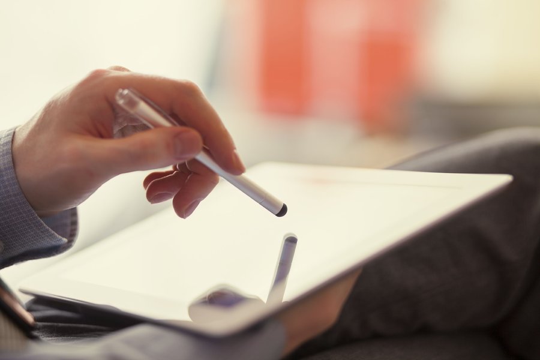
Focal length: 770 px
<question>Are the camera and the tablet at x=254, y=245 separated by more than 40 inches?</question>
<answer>nope</answer>
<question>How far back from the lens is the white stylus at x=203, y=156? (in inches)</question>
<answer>15.3 inches</answer>
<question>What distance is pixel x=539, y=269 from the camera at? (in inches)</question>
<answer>19.8 inches</answer>
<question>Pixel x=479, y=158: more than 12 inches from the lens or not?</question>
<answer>yep</answer>
